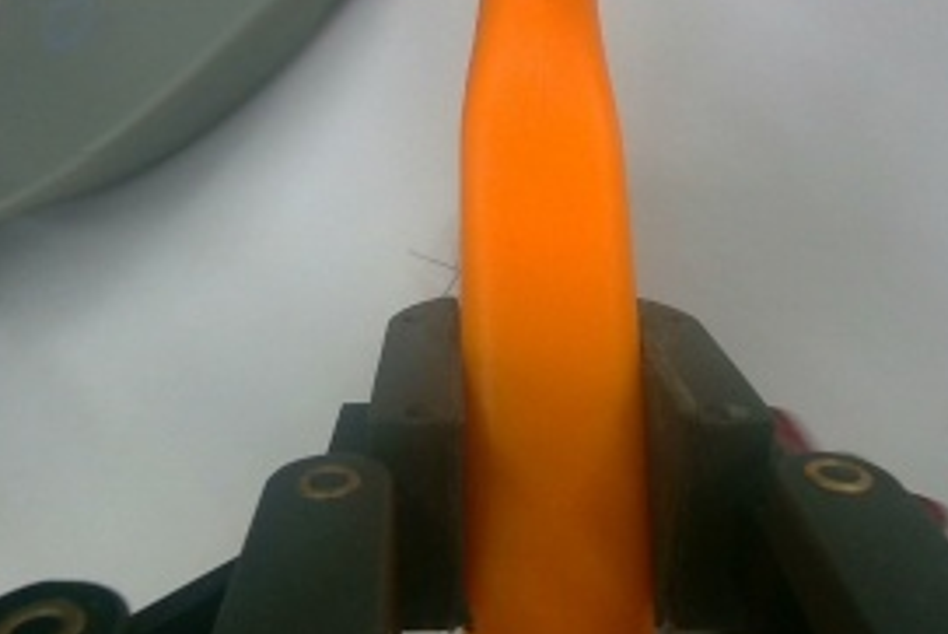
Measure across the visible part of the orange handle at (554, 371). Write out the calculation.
Actual size ~ 1.9 cm
Opposite edges: (467, 371), (638, 371)
Apparent size = 638 - 467 = 171 px
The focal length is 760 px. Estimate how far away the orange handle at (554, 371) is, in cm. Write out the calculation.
Depth = focal length * actual size / apparent size = 760 * 1.9 / 171 = 8.4 cm
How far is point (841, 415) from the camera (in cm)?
13.6
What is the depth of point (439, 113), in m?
0.175
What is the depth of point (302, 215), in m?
0.183
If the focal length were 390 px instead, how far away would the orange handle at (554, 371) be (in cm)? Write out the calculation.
Depth = focal length * actual size / apparent size = 390 * 1.9 / 171 = 4.3 cm
